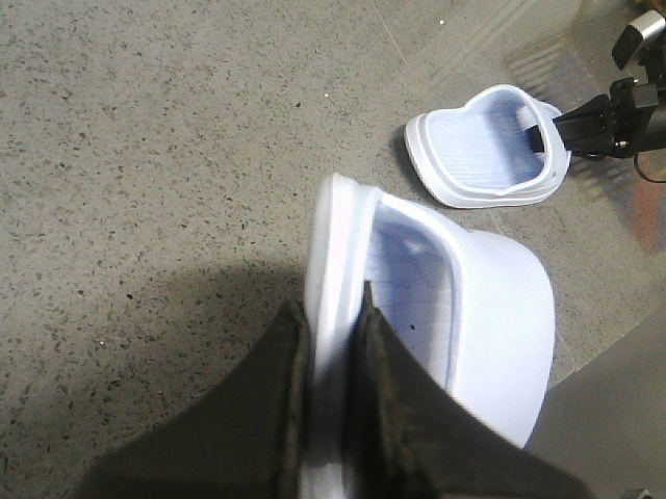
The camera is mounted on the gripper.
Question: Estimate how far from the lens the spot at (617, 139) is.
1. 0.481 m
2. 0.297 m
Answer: 1

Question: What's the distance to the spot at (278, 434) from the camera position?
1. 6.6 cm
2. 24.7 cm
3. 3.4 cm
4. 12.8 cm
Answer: 1

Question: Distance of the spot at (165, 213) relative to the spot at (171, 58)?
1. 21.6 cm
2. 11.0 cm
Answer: 2

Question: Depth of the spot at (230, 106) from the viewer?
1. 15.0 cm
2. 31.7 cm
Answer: 2

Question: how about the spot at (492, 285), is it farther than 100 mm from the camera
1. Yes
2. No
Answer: 1

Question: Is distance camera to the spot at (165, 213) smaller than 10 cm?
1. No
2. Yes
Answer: 1

